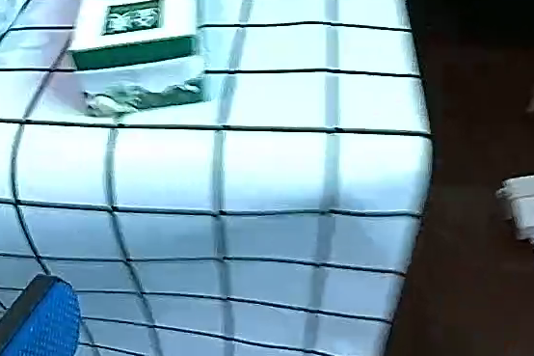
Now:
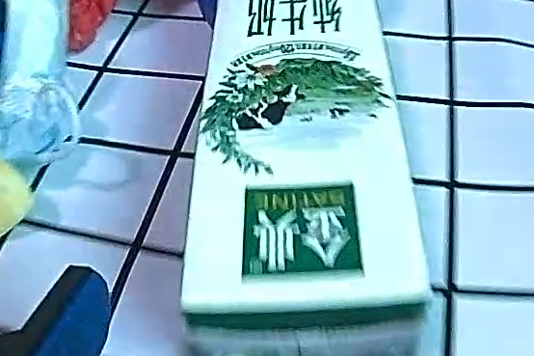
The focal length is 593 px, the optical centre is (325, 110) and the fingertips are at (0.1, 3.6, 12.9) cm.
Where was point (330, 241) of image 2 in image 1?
[148, 19]
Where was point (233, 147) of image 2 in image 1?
out of view
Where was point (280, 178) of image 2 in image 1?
[126, 1]
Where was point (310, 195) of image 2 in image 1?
[140, 5]
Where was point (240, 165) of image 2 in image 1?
out of view
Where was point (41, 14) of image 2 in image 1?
out of view
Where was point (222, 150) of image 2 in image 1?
out of view
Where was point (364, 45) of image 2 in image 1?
out of view
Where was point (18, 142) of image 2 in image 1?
out of view
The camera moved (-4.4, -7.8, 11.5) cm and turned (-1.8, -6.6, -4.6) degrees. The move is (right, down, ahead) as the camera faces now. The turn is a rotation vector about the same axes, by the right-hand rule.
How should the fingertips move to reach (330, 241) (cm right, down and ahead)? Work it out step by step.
In image 1: (148, 19)
Lens distortion: small
Without the rotation = (148, 19) rotated by (1.8, 6.6, 4.6) degrees = (228, -8)
Parallax in y = -8 - 241 = -249 px
Pixels from centre = -8 - 110 = -118 px
Depth = (focal length · move down - pixels from centre · move ahead) / parallax = (593 · (-7.8) - (-118) · 11.5) / (-249) = (-4625.4 - (-1357)) / (-249) = -3268.4 / (-249) = 13.1 cm
Right of the camera = (x - centre x) · depth / focal length = (330 - 325) · 13.1 / 593 = 0.1 cm
Down from the camera = (y - centre y) · depth / focal length = (241 - 110) · 13.1 / 593 = 2.9 cm
Offset = (right, down, depth) - fingertips = (0.1, 2.9, 13.1) - (0.1, 3.6, 12.9) = (0.0, -0.7, 0.2) cm
Between the fingers? yes
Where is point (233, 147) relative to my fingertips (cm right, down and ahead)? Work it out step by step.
In image 1: out of view, so can't triangulate
Estimated depth ≈ 14.5 cm
Right of the camera = (x - centre x) · depth / focal length = (233 - 325) · 14.5 / 593 = -2.2 cm
Down from the camera = (y - centre y) · depth / focal length = (147 - 110) · 14.5 / 593 = 0.9 cm
Offset = (right, down, depth) - fingertips = (-2.2, 0.9, 14.5) - (0.1, 3.6, 12.9) = (-2.3, -2.7, 1.6) cm
Between the fingers? no
